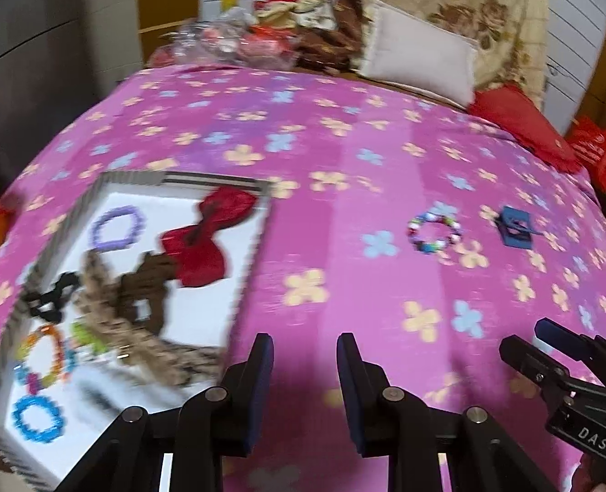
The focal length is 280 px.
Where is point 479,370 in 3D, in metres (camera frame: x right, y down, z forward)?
(0.158, 0.107, 0.195)

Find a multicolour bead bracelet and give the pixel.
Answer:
(435, 234)

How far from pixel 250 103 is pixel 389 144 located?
0.27 meters

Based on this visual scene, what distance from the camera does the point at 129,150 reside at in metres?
0.36

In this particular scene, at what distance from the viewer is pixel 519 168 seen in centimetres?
46.2

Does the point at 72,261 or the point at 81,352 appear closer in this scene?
the point at 81,352

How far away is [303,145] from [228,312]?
263 millimetres

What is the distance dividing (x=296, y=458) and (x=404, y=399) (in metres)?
0.13

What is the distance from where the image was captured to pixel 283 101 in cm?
48.7

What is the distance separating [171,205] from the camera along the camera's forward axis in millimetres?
285

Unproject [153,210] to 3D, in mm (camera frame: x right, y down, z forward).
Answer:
(-166, -42, 279)

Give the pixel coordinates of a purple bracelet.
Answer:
(117,227)

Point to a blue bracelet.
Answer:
(38,418)

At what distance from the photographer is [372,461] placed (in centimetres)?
14.9

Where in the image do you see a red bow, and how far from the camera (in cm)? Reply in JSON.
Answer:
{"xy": [206, 237], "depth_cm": 24.2}

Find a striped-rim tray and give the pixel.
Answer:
(256,237)

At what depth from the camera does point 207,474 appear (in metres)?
0.04

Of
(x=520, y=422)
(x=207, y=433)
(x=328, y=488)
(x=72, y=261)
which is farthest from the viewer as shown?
(x=72, y=261)

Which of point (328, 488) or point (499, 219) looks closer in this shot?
point (328, 488)

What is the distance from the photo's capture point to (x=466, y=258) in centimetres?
27.6

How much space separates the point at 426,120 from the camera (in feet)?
1.51

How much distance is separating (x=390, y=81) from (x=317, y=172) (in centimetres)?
65.6
